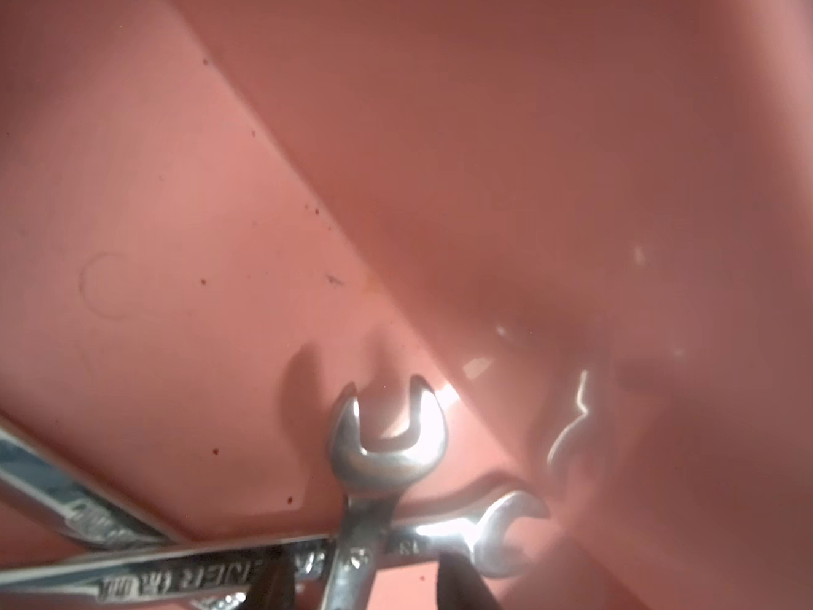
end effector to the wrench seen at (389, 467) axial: 1.3 centimeters
